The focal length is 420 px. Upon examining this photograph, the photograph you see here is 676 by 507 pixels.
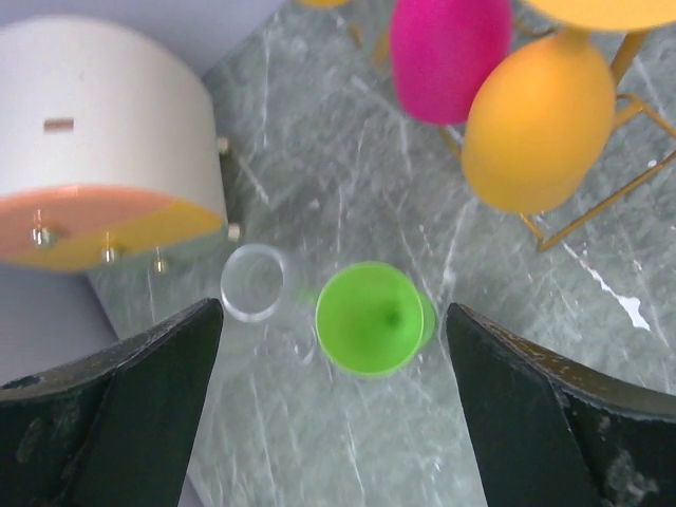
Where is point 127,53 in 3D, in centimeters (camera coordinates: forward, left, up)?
(37.5, 19.2, 18.6)

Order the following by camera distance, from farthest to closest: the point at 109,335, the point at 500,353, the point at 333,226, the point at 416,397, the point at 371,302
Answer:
the point at 109,335 → the point at 333,226 → the point at 416,397 → the point at 371,302 → the point at 500,353

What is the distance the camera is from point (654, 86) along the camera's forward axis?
0.426m

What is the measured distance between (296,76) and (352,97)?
0.089 m

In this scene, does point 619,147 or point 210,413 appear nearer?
point 619,147

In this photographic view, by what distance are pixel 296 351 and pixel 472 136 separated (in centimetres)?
33.6

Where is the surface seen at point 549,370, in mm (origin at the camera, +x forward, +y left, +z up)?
(89, -46, -25)

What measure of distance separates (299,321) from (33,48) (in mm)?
364

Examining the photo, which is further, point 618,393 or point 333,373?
point 333,373

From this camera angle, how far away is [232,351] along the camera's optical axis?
1.701 ft

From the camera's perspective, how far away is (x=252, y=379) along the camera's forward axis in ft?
1.657

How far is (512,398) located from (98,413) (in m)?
0.091

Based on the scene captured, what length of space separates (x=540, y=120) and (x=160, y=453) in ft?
0.702

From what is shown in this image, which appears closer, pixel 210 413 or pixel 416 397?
pixel 416 397

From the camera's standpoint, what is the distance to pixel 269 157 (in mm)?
547

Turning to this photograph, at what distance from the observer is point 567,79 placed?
7.49 inches

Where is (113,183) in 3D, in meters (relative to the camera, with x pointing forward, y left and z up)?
(0.328, 0.178, 0.058)

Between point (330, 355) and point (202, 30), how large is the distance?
0.476 m

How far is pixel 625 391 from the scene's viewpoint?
0.076 metres

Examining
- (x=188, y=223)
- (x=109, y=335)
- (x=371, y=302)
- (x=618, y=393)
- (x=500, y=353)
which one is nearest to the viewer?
(x=618, y=393)

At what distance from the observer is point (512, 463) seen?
100mm

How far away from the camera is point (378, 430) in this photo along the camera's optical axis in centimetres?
45.3

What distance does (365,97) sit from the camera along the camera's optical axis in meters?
0.520
